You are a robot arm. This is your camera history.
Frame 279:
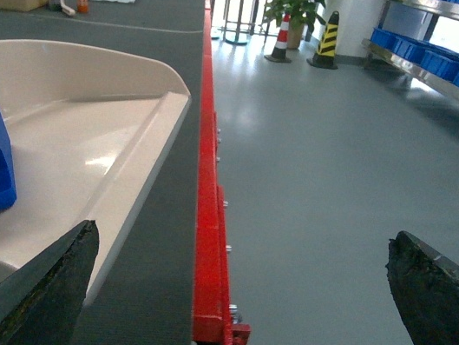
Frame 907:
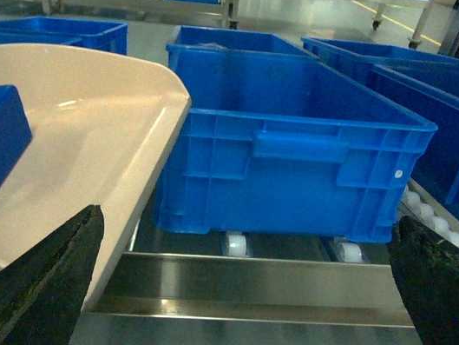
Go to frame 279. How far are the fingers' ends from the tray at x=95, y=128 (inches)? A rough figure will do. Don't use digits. nine inches
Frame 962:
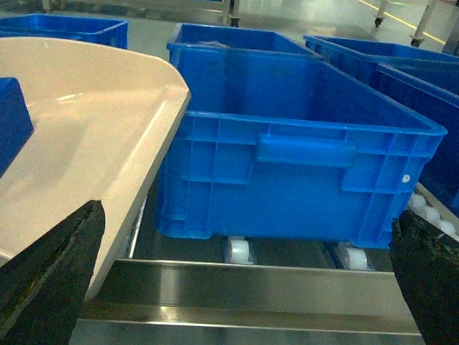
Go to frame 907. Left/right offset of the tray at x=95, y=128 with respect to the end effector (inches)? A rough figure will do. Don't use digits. four inches to the left
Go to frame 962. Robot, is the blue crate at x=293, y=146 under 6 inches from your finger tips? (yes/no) no
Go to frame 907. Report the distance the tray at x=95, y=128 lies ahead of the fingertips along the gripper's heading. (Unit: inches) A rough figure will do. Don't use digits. seven inches
